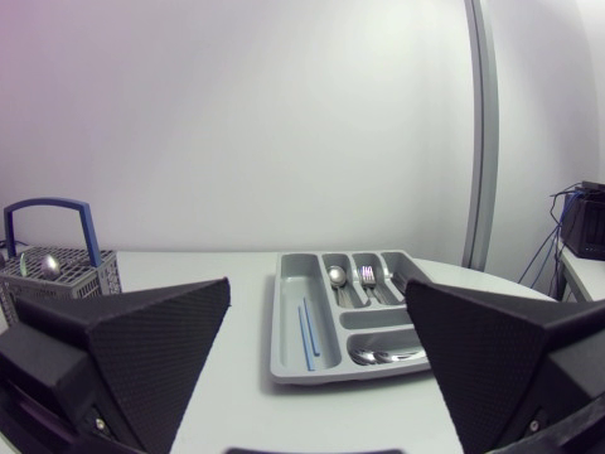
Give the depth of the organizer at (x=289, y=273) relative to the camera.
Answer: Approximately 62.3cm.
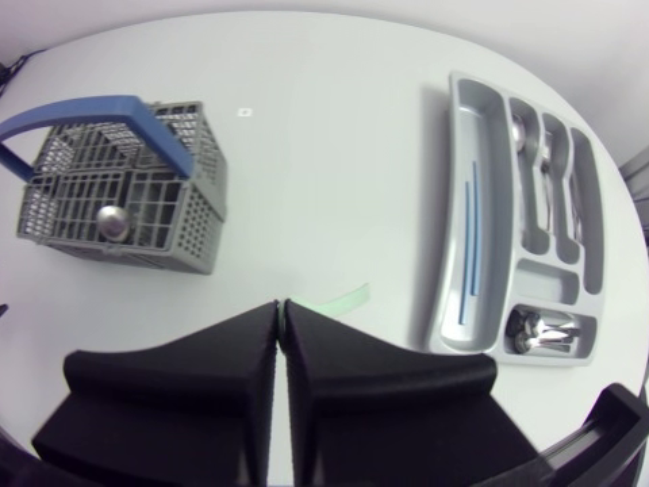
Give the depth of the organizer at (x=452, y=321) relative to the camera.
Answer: Approximately 32.4cm.
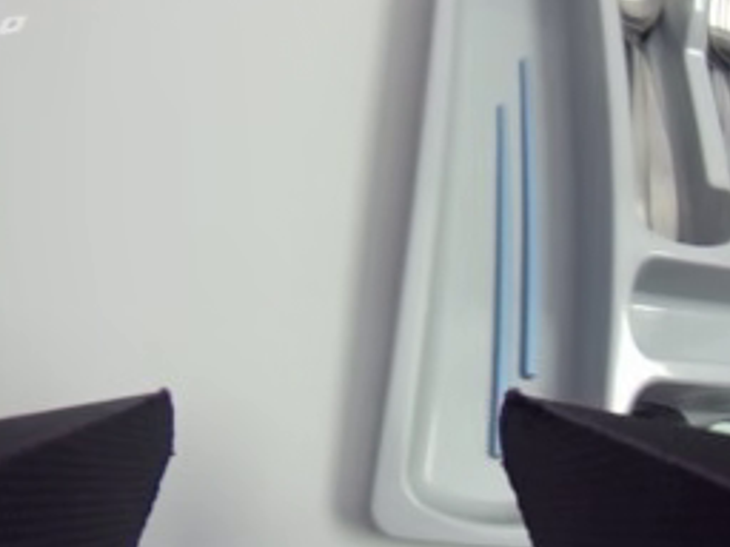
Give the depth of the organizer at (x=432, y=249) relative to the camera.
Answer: Approximately 24.9cm.
